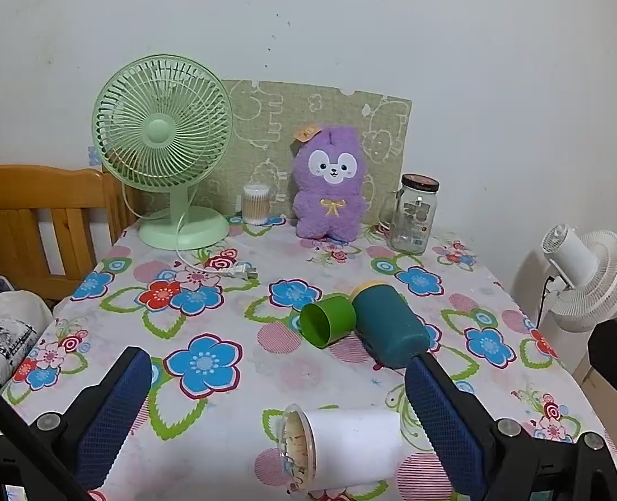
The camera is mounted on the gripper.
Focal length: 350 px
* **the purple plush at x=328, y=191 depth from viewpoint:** 0.630 metres
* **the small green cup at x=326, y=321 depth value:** 0.410 metres
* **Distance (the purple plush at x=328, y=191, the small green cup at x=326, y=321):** 0.294 metres
